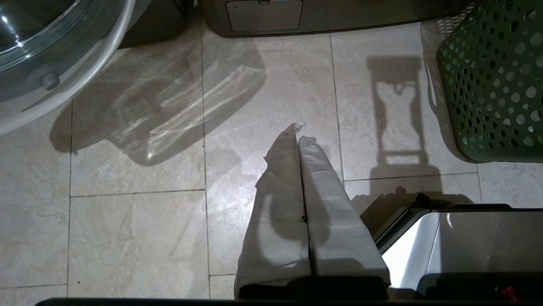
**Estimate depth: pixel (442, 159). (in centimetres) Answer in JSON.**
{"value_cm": 68.2}

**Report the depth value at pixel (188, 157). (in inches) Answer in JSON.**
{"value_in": 26.9}

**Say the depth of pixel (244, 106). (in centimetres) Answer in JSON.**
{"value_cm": 69.9}

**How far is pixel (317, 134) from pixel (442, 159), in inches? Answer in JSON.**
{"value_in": 12.6}

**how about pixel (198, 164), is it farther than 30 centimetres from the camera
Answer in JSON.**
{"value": true}

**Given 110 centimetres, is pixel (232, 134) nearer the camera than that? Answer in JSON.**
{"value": true}

